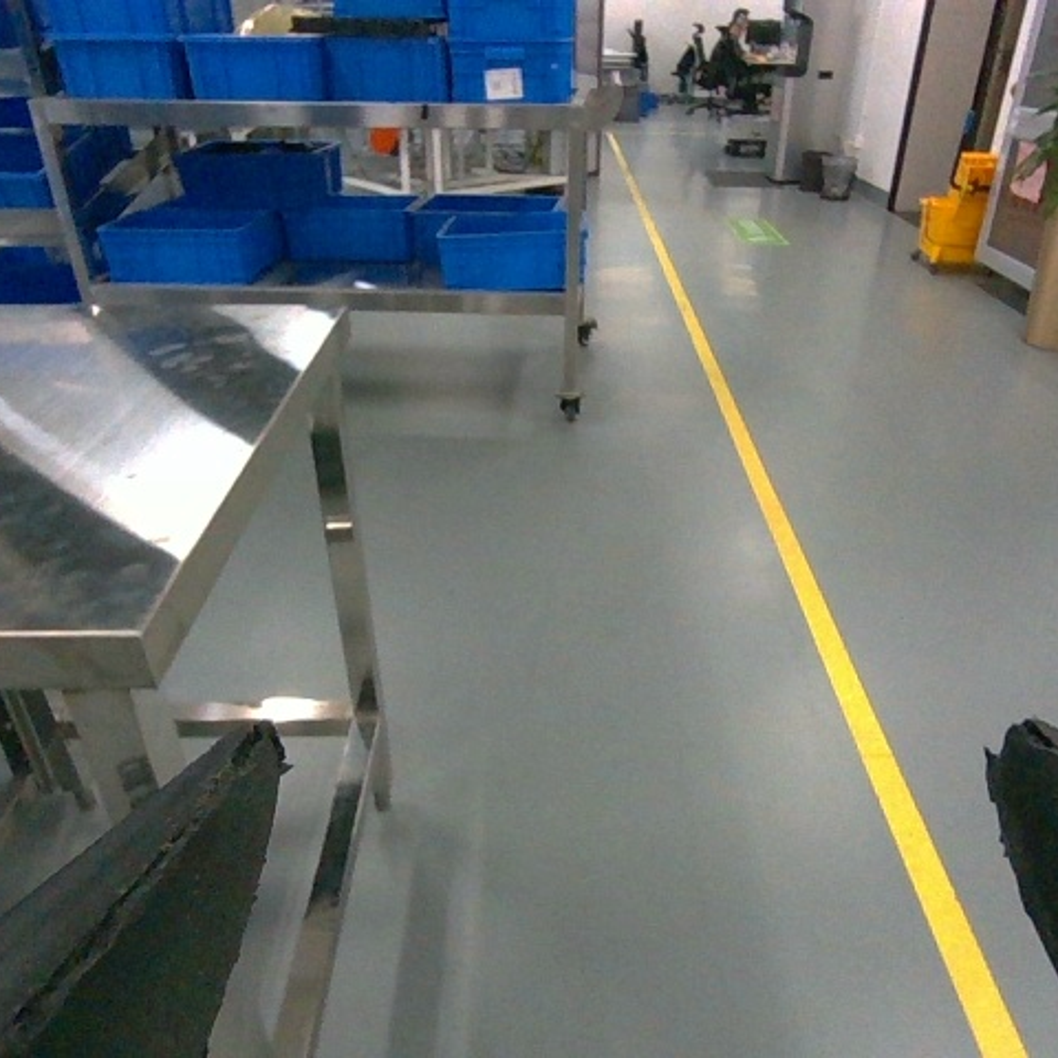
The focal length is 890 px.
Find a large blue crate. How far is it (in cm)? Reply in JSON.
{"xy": [380, 82], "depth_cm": 241.2}
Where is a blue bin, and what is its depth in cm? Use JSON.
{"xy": [232, 67], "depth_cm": 232.5}
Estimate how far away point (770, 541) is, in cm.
211.5
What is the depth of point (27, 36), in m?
2.323
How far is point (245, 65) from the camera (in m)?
2.324
